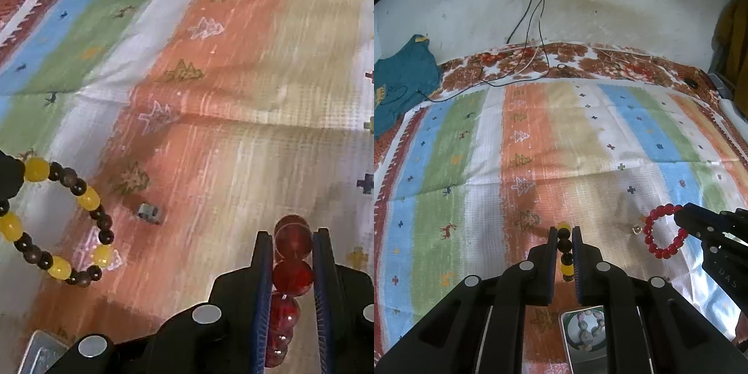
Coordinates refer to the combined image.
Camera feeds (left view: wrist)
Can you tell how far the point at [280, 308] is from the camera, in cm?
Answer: About 11.6 cm.
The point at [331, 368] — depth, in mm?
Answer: About 67 mm.
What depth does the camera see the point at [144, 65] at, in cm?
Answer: About 38.7 cm.
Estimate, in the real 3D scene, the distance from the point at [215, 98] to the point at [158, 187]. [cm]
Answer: About 9.7 cm.
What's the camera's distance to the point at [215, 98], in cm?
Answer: About 33.0 cm.
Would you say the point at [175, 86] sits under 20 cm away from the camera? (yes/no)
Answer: No.
